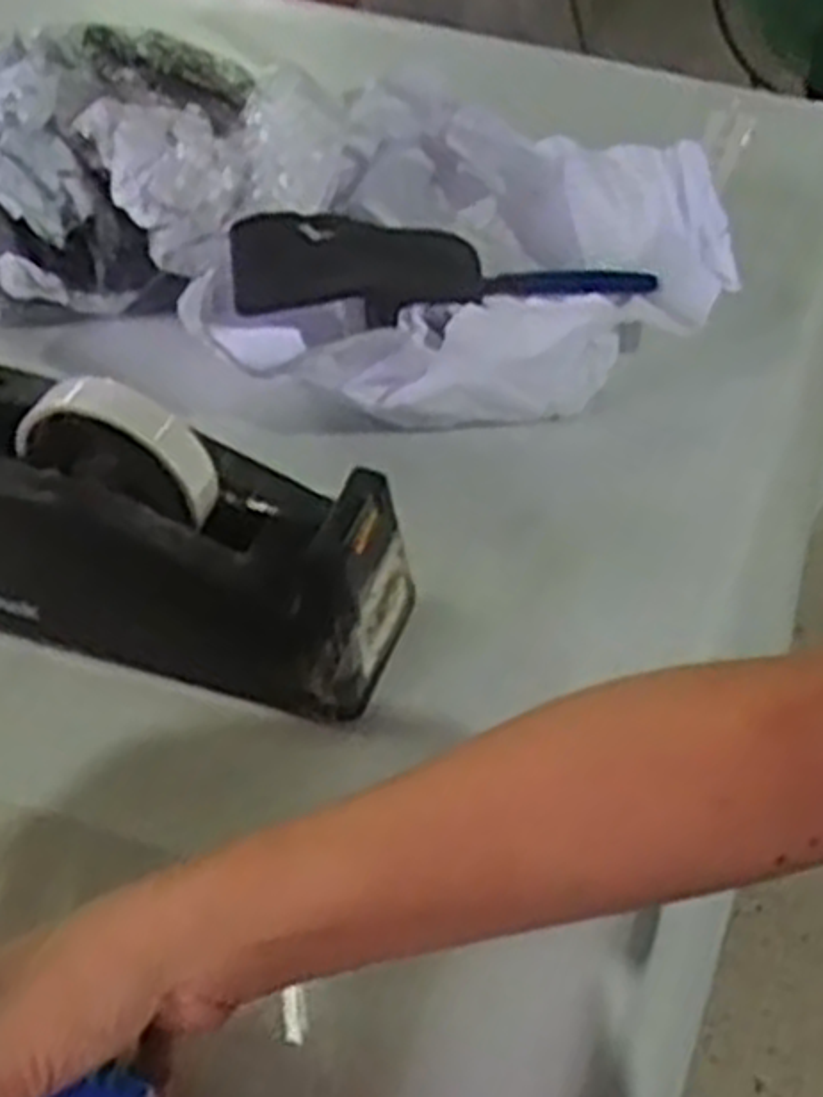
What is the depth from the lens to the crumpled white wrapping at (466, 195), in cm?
70.3
